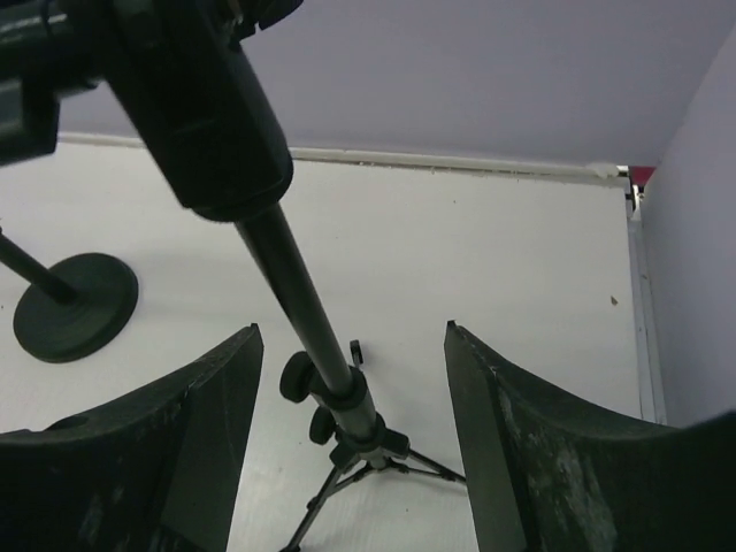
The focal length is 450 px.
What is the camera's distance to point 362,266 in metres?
0.41

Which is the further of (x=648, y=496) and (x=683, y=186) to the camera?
(x=683, y=186)

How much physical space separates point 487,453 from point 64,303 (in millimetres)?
422

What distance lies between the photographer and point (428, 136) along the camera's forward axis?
463 millimetres

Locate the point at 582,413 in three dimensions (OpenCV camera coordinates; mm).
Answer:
(36, 23, 77)

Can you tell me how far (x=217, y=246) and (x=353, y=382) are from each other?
1.021ft

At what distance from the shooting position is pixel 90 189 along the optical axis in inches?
19.86

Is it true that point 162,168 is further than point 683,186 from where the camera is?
No

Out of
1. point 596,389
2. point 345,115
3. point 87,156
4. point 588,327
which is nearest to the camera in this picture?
point 596,389

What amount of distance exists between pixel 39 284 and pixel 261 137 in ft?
1.32

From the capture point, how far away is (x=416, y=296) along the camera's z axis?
38.5 cm

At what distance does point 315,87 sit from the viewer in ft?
1.45

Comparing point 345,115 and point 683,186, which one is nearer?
point 683,186

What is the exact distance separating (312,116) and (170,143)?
1.427 feet

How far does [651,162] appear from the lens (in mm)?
432

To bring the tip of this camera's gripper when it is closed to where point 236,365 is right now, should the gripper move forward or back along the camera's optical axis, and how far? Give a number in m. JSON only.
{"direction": "back", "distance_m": 0.027}

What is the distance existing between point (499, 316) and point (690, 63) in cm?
24.7

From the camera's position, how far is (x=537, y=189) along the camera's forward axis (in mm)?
433

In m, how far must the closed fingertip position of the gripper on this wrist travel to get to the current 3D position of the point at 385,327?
0.23

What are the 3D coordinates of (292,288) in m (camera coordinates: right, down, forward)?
(-0.019, 0.002, 0.108)

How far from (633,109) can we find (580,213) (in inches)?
3.86

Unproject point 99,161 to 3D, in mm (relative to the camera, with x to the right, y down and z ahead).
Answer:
(-322, -138, 529)

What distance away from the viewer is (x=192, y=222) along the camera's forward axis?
45.9cm

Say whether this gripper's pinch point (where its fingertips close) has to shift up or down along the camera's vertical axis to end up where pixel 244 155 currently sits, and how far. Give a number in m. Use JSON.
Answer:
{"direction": "up", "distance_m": 0.038}

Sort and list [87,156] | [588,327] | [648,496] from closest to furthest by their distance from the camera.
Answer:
[648,496]
[588,327]
[87,156]

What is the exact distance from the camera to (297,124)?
48.7 cm

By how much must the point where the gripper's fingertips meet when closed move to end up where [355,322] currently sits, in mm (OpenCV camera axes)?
(-7, 17, 229)
